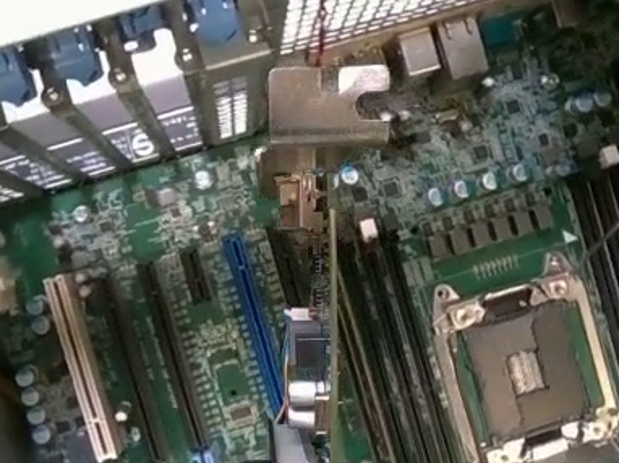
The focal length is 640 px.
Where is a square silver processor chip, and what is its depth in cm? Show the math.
Location: (525, 376)
Opposite edges: (502, 290), (548, 457)
Size in the image = √((548 − 502)² + (457 − 290)²) = 173 px
Real size ≈ 8.0 cm
Depth = focal length × real size / size in the image = 640 × 8.0 / 173 = 29.6 cm
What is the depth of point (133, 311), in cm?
29.6
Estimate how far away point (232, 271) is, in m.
0.288
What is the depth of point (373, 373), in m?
0.295
